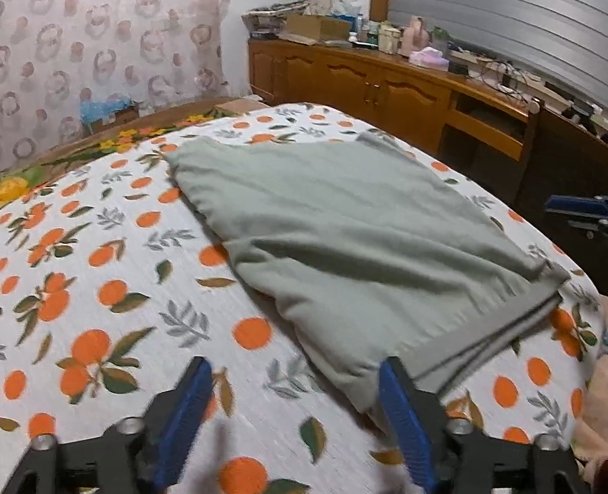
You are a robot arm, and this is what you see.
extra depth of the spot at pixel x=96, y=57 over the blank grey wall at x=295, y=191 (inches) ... No blank grey wall in view.
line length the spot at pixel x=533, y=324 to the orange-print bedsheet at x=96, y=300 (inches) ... 11.0
